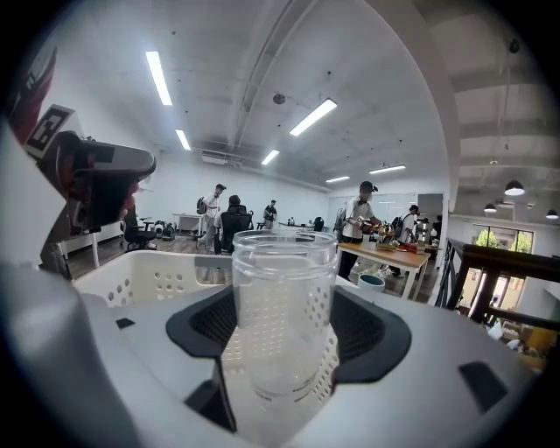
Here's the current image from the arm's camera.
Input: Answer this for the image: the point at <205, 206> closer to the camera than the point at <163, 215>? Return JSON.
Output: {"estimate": true}
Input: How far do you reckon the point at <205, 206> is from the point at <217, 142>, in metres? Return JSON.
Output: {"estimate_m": 2.56}
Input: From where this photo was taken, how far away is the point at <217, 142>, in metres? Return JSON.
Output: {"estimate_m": 3.71}
